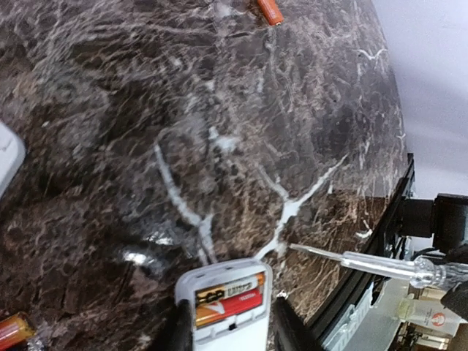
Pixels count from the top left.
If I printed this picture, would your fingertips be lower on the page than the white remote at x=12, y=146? Yes
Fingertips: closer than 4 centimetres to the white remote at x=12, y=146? No
